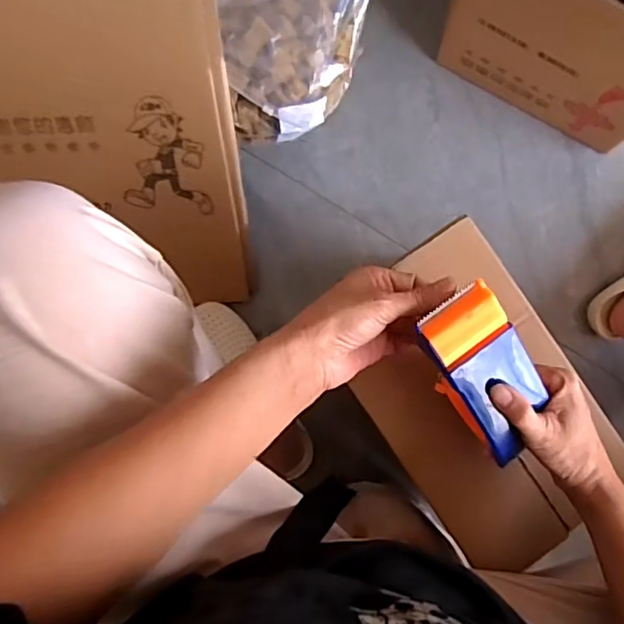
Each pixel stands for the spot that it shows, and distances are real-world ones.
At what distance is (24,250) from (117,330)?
0.067 metres

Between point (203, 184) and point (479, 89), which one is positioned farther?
point (479, 89)

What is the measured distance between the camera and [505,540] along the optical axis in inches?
18.66

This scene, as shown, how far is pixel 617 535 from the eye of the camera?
0.362 meters

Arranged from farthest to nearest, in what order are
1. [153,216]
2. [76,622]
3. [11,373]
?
[153,216]
[11,373]
[76,622]

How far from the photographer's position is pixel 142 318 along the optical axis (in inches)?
15.65

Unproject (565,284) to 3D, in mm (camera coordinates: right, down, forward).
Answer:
(353, -39, 735)

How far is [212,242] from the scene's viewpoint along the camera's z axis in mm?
723

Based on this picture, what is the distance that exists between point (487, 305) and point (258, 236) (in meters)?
0.451

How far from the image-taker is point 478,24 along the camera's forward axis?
25.15 inches

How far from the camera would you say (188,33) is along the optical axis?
2.019 feet

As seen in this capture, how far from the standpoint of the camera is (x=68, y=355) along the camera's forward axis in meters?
0.364

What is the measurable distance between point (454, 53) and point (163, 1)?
355mm

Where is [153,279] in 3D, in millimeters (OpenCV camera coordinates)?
(-104, -23, 424)

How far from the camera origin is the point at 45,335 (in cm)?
36.0

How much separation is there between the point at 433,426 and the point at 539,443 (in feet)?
0.395

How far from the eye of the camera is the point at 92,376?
368mm

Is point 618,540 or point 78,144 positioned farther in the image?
point 78,144

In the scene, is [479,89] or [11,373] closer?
[11,373]

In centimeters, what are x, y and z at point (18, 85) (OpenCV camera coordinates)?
(-29.0, -23.3, 65.8)

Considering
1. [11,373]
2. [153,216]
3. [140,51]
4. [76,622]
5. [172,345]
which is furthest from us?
[153,216]

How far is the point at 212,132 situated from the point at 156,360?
1.136ft

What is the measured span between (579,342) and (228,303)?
1.541ft
